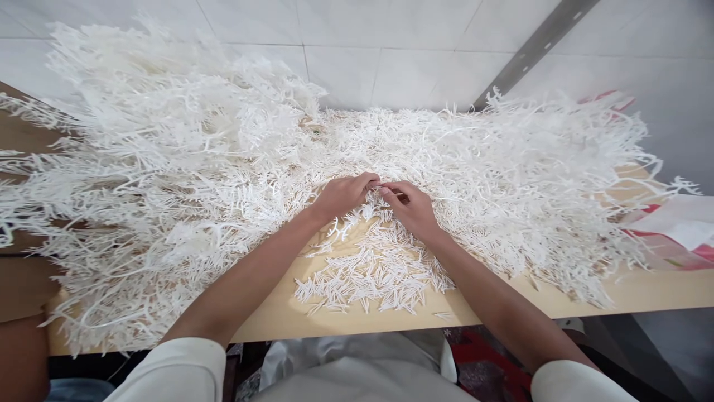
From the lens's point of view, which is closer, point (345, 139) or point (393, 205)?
point (393, 205)

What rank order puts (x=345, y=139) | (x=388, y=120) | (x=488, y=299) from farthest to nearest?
(x=388, y=120) → (x=345, y=139) → (x=488, y=299)

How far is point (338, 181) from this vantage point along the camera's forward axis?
283mm

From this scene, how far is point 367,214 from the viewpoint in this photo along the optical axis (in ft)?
0.98

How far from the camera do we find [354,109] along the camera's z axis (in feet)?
1.52

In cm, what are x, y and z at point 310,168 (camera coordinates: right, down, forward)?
(-8.0, -9.0, 36.3)

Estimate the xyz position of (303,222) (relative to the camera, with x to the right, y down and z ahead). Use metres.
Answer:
(-0.072, 0.044, 0.280)

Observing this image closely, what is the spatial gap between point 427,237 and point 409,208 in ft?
0.21

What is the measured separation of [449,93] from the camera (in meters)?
0.44

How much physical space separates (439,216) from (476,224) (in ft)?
0.22

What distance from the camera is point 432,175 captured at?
359mm

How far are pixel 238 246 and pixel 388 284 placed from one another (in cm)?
24.8

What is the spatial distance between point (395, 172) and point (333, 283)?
0.29m

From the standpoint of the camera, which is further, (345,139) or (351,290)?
(345,139)

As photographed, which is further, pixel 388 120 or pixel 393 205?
pixel 388 120

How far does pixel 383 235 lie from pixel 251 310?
23.5 centimetres

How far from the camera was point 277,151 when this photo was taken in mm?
268

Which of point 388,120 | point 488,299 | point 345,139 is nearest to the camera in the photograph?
point 488,299

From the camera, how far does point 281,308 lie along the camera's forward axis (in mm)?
264

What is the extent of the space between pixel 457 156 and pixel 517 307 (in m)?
0.31

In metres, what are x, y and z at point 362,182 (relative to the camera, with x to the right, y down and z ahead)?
(0.020, -0.037, 0.267)

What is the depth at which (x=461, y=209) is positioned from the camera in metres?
0.34

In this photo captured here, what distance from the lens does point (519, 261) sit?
30.8 centimetres
